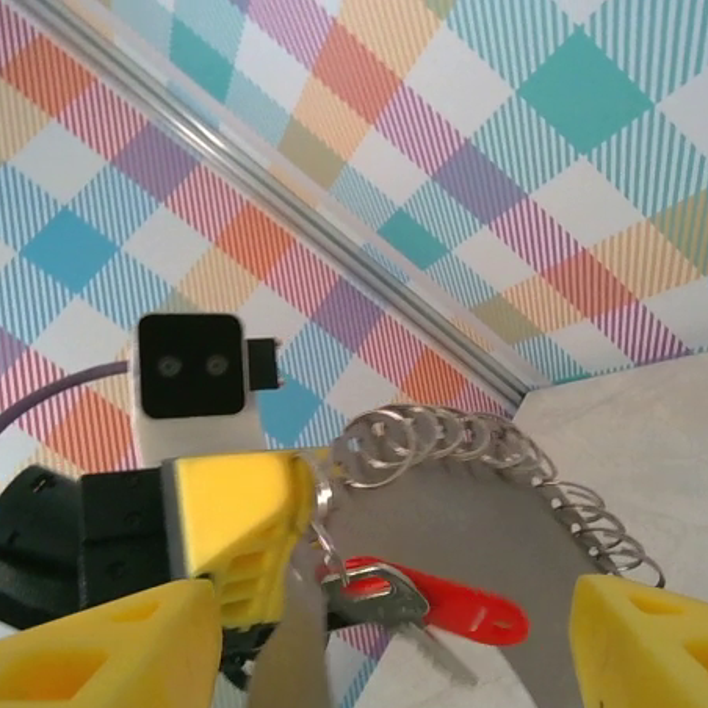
Query: How far past the fingertips, in the pointing direction, is the key at <408, 605>? [cm] Digits only.
Result: 4.5
Query: How far should the hand move laterally to line up with the key at <408, 605>? [cm] Digits only. Use signs: + is right.
Result: +0.5
